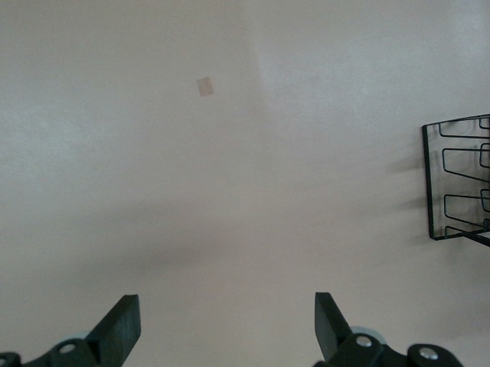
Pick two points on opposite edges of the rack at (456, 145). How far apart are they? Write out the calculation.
Actual span ≈ 22.8 cm
Edge pixels: (455, 119), (455, 237)
Apparent span = 237 - 119 = 118 px
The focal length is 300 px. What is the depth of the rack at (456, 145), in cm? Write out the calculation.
Depth = focal length * actual span / apparent span = 300 * 22.8 / 118 = 58.0 cm
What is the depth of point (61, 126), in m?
0.53
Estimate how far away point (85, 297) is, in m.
0.58
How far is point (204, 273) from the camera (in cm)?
58.0
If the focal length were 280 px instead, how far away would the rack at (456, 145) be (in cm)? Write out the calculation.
Depth = focal length * actual span / apparent span = 280 * 22.8 / 118 = 54.1 cm
